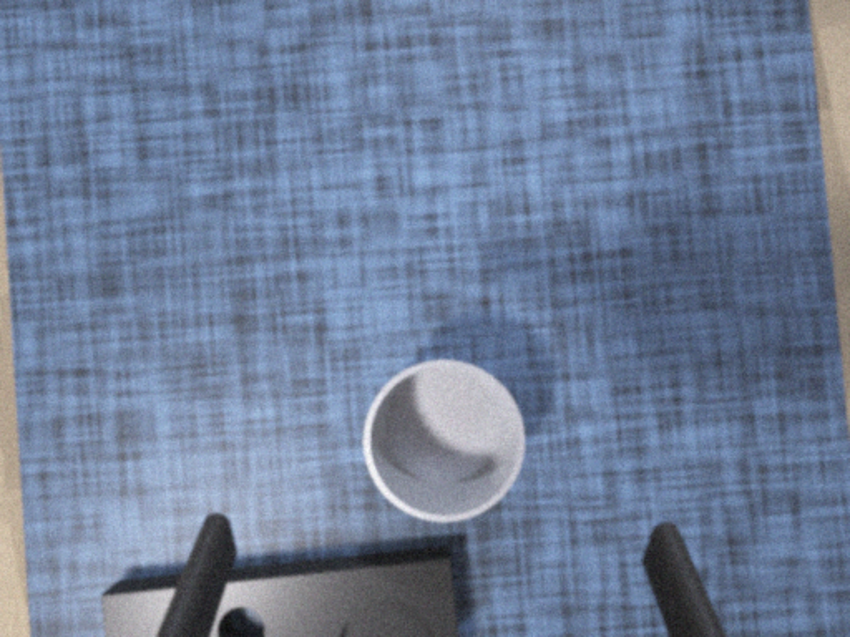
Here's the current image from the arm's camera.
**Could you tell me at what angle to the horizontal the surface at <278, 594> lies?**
0 degrees

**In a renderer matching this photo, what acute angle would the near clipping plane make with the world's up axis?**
89 degrees

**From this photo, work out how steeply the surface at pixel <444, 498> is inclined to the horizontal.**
85 degrees

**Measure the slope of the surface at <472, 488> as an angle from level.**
84 degrees

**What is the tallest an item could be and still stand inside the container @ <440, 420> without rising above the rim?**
2.9 centimetres

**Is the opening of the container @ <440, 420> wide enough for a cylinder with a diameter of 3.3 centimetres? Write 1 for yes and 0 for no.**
1

